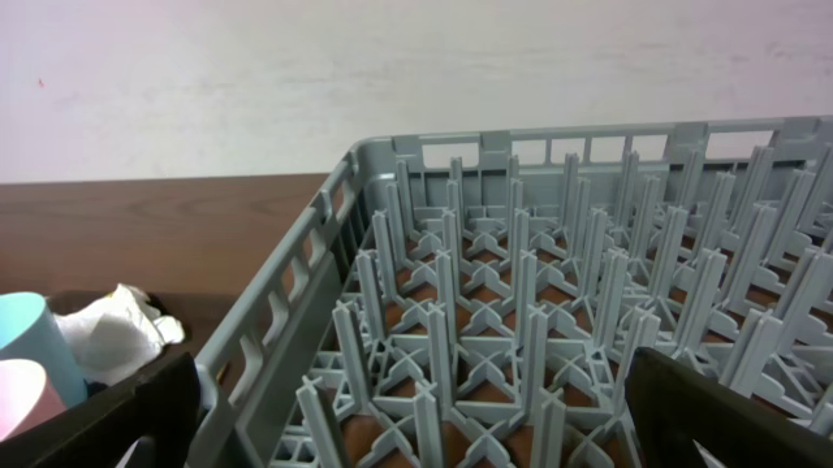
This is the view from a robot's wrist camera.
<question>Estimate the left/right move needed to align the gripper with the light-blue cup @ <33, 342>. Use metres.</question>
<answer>About 0.233 m left.</answer>
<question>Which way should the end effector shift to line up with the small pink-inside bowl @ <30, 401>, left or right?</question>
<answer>I'm going with left.</answer>
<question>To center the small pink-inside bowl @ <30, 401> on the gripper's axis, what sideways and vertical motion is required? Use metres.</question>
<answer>Go 0.187 m left and 0.090 m down.</answer>
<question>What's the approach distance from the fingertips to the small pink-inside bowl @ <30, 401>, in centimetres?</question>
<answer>That'd be 7.9 cm.</answer>
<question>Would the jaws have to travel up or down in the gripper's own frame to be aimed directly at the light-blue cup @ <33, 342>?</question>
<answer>Move down.</answer>
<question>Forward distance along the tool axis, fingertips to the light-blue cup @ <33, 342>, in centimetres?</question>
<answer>Something like 13.1 cm.</answer>
